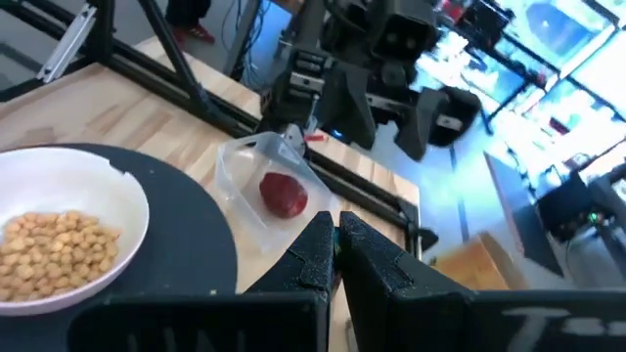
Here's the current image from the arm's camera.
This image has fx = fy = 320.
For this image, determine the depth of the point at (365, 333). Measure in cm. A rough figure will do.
8
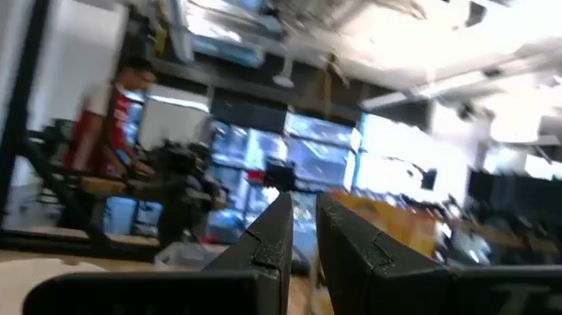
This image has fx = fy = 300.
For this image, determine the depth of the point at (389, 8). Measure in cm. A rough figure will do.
293
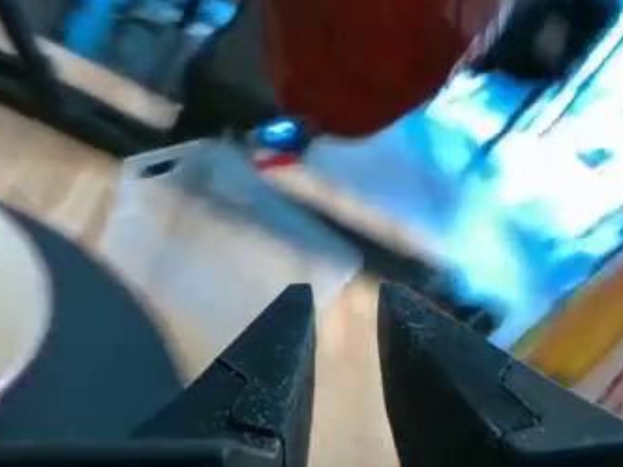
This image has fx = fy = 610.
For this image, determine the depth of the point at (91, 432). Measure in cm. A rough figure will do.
39
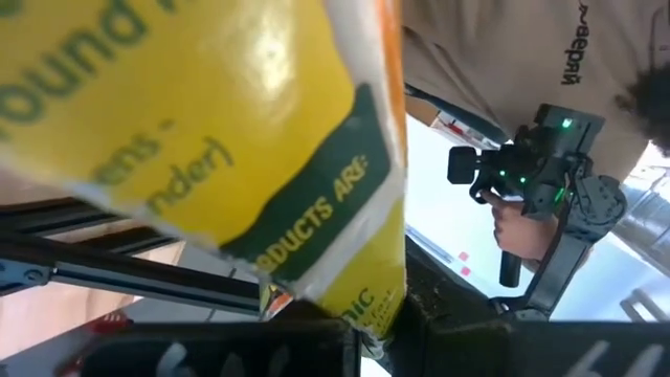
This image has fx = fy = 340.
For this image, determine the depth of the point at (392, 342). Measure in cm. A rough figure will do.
8
